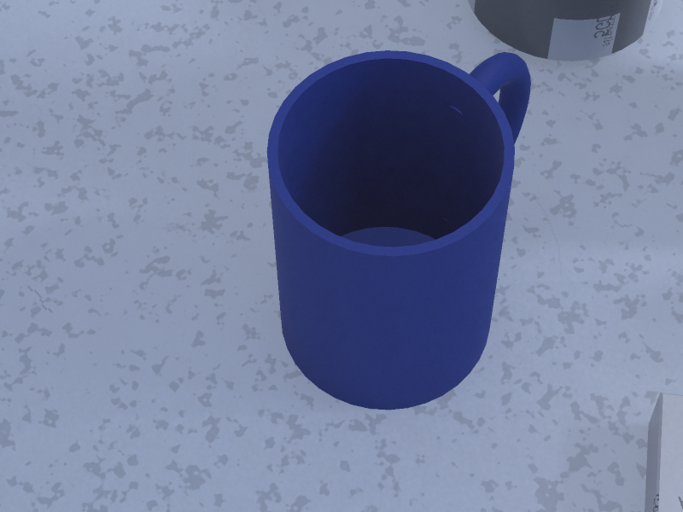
Operator: How far off is the mug at (393, 187) from pixel (611, 98)? Report lengths in centimetres.
Robot: 10.5
Operator: Can you tell me which is farther away, pixel (454, 320) or pixel (604, 37)?
Robot: pixel (604, 37)
Operator: checking depth order, pixel (503, 20) or pixel (427, 352) nearer the camera?
Robot: pixel (427, 352)
Operator: How far from the camera would you say pixel (18, 496) is? Report lengths in centimetres.
Robot: 53.0
